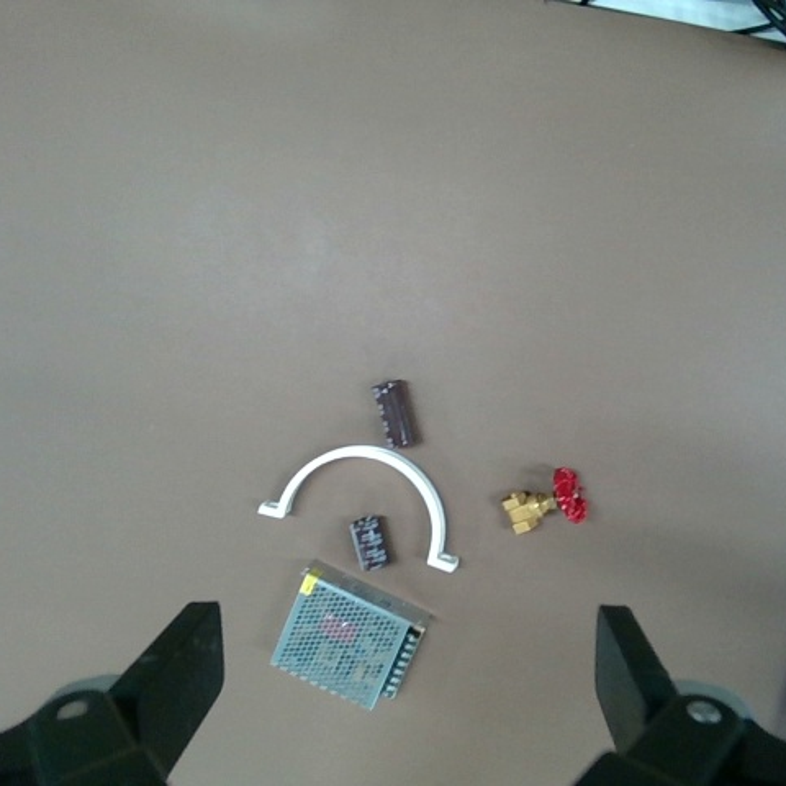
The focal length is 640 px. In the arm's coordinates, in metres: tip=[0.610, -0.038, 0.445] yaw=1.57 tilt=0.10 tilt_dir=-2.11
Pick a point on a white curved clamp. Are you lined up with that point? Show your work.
White curved clamp: pixel (441, 560)
Spot straight below the gripper: (481, 447)
Error right in the picture: about -0.039 m
Error up in the picture: about -0.106 m
Picture right, in the arm's axes = (cos(yaw), sin(yaw)) = (cos(1.57), sin(1.57)) = (0.001, 1.000)
Picture up, in the arm's axes = (-sin(yaw), cos(yaw)) = (-1.000, 0.001)
Move = error right * picture right + error up * picture up = -0.039 * (0.001, 1.000) + (-0.106) * (-1.000, 0.001) = (0.106, -0.039) m
Target = tip + move = (0.610, -0.038) + (0.106, -0.039) = (0.716, -0.077) m
Distance to move = sqrt(0.106^2 + (-0.039)^2) = 0.113 m
Lined up (within 0.02 m)? 0.113 >= 0.02, so no
